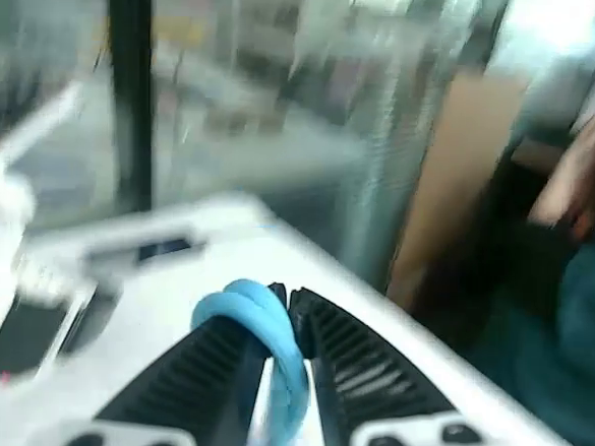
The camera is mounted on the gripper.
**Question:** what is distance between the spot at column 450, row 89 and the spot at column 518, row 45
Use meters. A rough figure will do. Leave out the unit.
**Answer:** 0.30

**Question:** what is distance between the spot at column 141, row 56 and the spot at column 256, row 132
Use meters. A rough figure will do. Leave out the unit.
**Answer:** 0.26

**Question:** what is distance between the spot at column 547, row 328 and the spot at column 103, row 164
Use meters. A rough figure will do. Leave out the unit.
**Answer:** 0.78

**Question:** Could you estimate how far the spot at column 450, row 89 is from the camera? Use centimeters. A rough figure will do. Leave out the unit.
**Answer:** 108

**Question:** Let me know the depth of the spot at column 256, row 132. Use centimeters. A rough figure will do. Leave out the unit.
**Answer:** 85

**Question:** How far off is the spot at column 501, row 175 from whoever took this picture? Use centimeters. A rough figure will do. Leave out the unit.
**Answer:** 150

